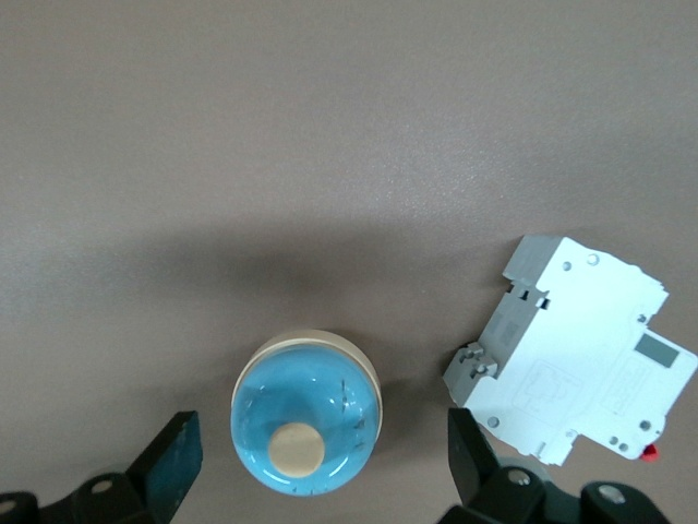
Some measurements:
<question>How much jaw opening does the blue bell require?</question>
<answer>roughly 0.06 meters</answer>
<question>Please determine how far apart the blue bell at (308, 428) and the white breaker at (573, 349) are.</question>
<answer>~0.10 meters</answer>
